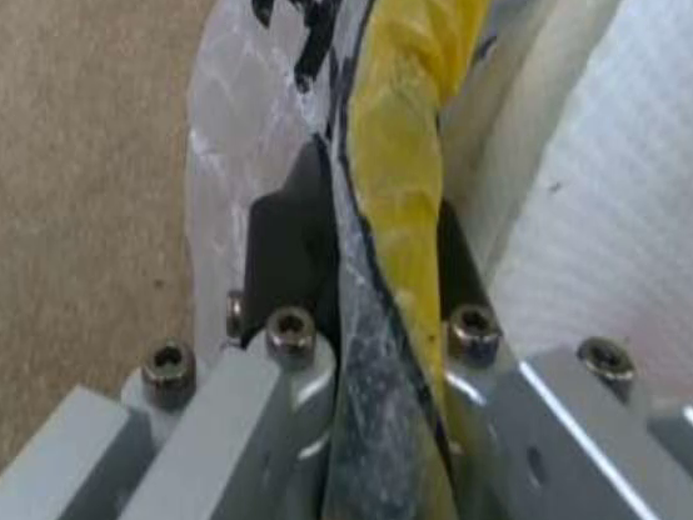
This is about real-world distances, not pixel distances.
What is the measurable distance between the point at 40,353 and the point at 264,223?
1.094 feet

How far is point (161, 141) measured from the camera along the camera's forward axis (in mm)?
476

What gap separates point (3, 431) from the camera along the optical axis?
0.368 meters

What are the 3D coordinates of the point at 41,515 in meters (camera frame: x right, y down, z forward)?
(-0.035, 0.022, 0.068)

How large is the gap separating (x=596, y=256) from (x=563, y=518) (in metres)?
0.070

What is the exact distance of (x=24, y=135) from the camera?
0.448 m

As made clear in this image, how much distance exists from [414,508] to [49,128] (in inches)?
17.46

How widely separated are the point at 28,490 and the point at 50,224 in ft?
1.307

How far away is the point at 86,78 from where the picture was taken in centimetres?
48.1

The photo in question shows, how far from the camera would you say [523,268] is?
0.485 ft

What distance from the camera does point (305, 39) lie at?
146 millimetres

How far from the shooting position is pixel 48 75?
47.3cm

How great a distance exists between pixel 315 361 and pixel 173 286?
0.354m

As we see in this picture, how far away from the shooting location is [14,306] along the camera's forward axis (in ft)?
1.304

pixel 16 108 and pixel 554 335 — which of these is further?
pixel 16 108

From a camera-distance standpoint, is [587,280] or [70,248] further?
[70,248]

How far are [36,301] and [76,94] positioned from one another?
14.2 cm

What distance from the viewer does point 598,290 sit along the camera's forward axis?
0.483ft

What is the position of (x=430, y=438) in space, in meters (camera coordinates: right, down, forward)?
(0.013, 0.020, 0.098)

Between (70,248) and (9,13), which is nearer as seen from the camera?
(70,248)

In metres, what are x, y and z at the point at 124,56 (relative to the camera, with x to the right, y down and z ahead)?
(-0.189, -0.130, 0.500)

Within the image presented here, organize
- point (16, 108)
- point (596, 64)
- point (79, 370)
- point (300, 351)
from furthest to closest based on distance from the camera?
point (16, 108)
point (79, 370)
point (596, 64)
point (300, 351)

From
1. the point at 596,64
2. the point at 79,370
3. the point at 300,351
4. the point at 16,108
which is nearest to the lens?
the point at 300,351
